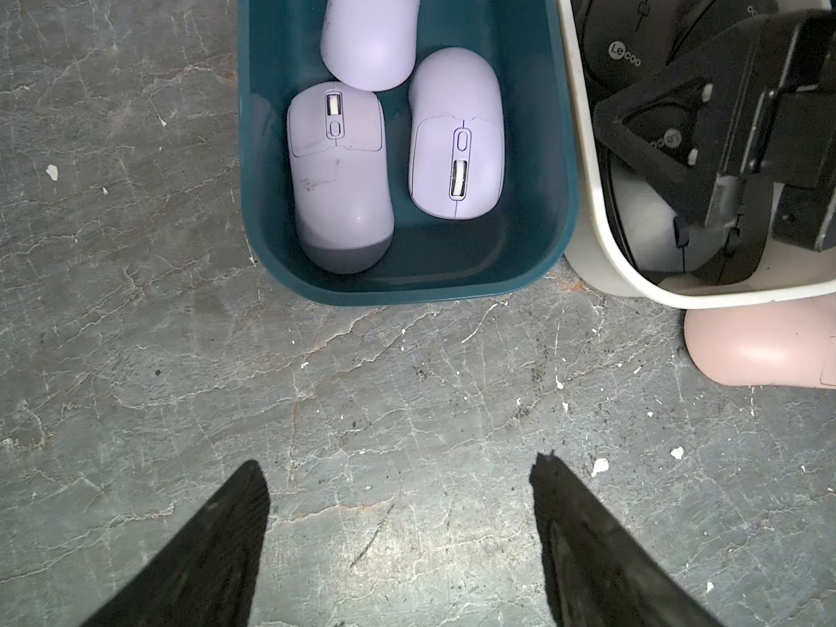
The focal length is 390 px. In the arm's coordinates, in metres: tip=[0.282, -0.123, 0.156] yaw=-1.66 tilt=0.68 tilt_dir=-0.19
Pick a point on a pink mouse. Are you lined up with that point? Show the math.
Pink mouse: at (790, 344)
Spot straight below the gripper: (381, 409)
Offset right in the picture ≈ 0.232 m
Offset up in the picture ≈ 0.035 m
Picture right, in the arm's axes = (cos(yaw), sin(yaw)) = (cos(-1.66), sin(-1.66)) = (-0.089, -0.996)
Picture up, in the arm's axes = (-sin(yaw), cos(yaw)) = (0.996, -0.089)
Move = offset right * picture right + offset up * picture up = 0.232 * (-0.089, -0.996) + 0.035 * (0.996, -0.089) = (0.014, -0.234) m
Target = tip + move = (0.282, -0.123) + (0.014, -0.234) = (0.296, -0.357) m
Distance to move = sqrt(0.014^2 + (-0.234)^2) = 0.234 m
Lined up (within 0.02 m)? 0.234 >= 0.02, so no
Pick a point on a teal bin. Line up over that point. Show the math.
Teal bin: at (490, 7)
Spot straight below the gripper: (381, 409)
Offset right in the picture ≈ 0.072 m
Offset up in the picture ≈ 0.249 m
Picture right, in the arm's axes = (cos(yaw), sin(yaw)) = (cos(-1.66), sin(-1.66)) = (-0.089, -0.996)
Picture up, in the arm's axes = (-sin(yaw), cos(yaw)) = (0.996, -0.089)
Move = offset right * picture right + offset up * picture up = 0.072 * (-0.089, -0.996) + 0.249 * (0.996, -0.089) = (0.242, -0.094) m
Target = tip + move = (0.282, -0.123) + (0.242, -0.094) = (0.524, -0.217) m
Distance to move = sqrt(0.242^2 + (-0.094)^2) = 0.260 m
Already lined up (within 0.02 m)? 0.260 >= 0.02, so no
